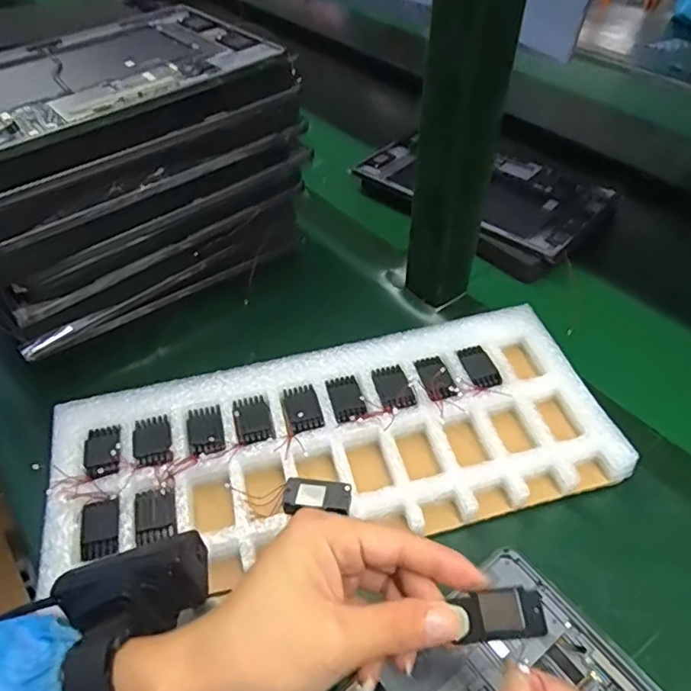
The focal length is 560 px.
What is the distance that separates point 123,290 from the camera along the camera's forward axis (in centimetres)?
43.7

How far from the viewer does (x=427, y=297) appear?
19.05 inches

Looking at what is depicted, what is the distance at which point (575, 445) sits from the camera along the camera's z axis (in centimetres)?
37.5

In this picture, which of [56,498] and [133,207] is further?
[133,207]

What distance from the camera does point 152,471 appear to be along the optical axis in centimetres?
37.2

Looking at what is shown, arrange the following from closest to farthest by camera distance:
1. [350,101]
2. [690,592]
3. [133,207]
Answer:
[690,592] → [133,207] → [350,101]

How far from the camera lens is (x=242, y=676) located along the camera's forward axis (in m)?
0.213

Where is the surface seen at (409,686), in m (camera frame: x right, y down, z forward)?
(0.032, 0.171, 0.283)

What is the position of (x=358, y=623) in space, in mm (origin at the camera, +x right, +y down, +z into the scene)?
(5, 110, 223)

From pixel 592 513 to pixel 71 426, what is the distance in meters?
0.359

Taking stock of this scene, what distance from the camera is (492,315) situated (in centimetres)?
45.7

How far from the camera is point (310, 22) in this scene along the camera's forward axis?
5.679 feet

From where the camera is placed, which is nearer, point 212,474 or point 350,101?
point 212,474

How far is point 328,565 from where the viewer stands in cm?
23.3

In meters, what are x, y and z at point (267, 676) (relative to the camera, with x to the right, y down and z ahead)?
(-0.029, 0.124, 0.211)

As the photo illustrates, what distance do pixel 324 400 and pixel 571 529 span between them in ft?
0.609

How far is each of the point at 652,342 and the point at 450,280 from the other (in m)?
0.187

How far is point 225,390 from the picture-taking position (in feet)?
1.369

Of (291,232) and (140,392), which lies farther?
(291,232)

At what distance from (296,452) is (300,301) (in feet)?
0.768

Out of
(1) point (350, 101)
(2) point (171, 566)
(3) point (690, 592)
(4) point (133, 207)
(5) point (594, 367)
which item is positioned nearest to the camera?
(2) point (171, 566)

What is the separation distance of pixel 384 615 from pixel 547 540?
0.571ft

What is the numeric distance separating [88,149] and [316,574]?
0.294 meters
